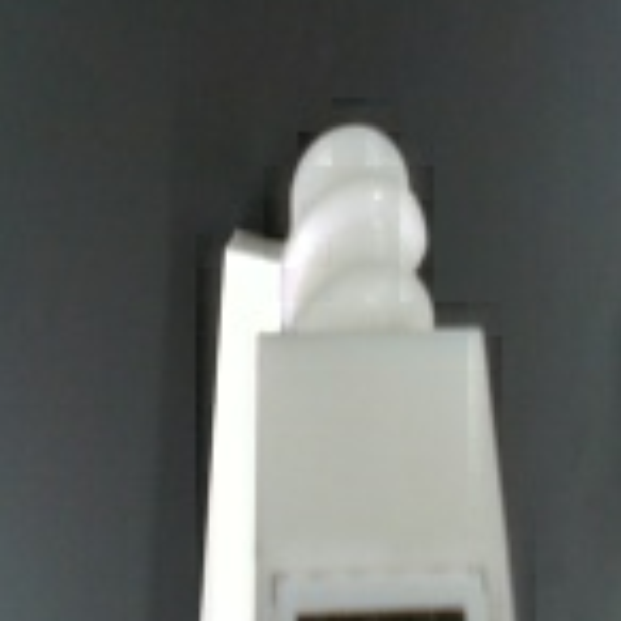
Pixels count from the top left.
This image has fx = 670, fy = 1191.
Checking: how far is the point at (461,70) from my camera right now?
24 cm
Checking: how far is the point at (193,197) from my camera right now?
25 cm
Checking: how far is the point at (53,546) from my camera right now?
27 cm
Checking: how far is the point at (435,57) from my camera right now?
24 cm
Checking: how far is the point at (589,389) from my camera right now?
26 cm
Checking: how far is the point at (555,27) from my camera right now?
24 cm
